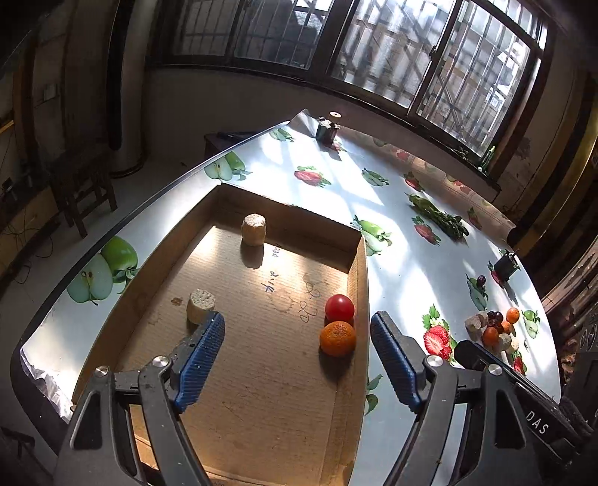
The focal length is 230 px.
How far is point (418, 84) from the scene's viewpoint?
945 mm

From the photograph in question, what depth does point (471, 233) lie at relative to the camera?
52.2 cm

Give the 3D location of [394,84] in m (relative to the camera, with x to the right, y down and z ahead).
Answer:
(0.572, -0.990, 1.002)

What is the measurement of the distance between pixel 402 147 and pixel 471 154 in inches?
20.18

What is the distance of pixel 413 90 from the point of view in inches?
38.74

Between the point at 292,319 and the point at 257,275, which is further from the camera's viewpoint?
the point at 257,275

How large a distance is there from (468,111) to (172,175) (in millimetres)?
2106

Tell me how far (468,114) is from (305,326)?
1.553 metres

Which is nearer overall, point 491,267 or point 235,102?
point 491,267

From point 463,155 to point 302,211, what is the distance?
134.8cm

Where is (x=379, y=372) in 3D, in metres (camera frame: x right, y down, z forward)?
(0.083, 0.122, 0.201)

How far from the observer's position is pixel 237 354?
178mm

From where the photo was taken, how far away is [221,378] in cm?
15.9

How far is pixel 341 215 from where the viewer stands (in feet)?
1.208

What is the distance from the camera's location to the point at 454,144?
1060 millimetres

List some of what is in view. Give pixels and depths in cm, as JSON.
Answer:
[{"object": "glossy red tomato", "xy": [339, 307], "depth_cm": 21.6}, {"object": "round orange mandarin", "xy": [337, 338], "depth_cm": 18.8}, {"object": "brown cardboard tray", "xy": [359, 269], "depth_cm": 25.7}, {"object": "pale cut bread chunk", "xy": [201, 305], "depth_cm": 17.4}]

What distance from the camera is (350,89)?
3.581 ft

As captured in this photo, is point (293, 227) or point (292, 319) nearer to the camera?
point (292, 319)
